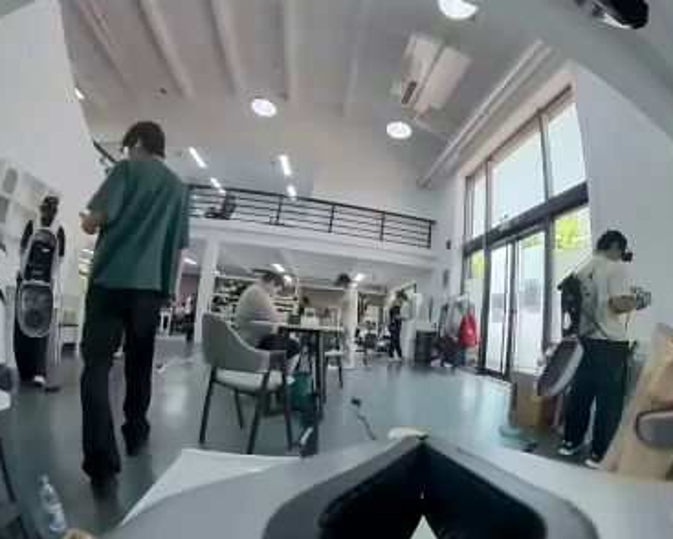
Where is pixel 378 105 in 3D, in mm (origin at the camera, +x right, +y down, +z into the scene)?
(764, -3748, 5965)

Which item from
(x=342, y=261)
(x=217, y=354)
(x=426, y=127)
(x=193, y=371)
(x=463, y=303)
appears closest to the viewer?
(x=217, y=354)

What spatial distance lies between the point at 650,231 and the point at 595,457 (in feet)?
6.373

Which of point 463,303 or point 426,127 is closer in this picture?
point 463,303

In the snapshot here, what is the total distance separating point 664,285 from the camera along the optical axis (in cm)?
118.4

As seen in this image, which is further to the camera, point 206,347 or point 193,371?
point 193,371

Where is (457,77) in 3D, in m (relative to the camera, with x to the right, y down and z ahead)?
(1.838, -3.411, 4.077)

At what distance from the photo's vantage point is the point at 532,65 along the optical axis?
303.2 cm

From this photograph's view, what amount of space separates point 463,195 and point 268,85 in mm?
5140

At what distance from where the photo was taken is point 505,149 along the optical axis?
14.309 ft

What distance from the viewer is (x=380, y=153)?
6.965 meters

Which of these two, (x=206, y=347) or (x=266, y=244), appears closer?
(x=206, y=347)

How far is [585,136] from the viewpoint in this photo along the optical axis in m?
2.185

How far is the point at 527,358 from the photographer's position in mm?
3130

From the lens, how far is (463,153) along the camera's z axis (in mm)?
5305

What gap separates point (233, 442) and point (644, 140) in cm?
410.8

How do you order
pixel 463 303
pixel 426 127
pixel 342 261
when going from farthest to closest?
pixel 342 261 > pixel 426 127 > pixel 463 303

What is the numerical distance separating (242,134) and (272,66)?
1.757m

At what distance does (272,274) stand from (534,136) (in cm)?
443.4

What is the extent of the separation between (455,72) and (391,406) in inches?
202.98

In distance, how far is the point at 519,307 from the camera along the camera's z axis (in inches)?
136.67

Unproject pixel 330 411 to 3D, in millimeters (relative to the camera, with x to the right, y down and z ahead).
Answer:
(-100, 1231, 2301)

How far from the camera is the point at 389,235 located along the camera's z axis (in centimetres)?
648.6
